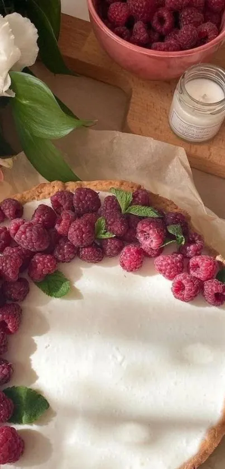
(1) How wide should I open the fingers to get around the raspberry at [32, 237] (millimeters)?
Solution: Approximately 21 millimeters.
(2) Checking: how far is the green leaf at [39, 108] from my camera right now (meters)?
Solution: Depth: 0.630 meters.
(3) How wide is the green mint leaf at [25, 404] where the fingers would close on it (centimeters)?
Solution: 2.9 centimeters
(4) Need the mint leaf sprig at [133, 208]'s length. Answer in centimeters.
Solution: It measures roughly 4.3 centimeters.
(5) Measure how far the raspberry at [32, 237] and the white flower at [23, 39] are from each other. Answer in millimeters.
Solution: The distance is about 154 millimeters.
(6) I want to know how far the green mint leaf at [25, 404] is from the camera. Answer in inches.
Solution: Somewhere near 23.1 inches.
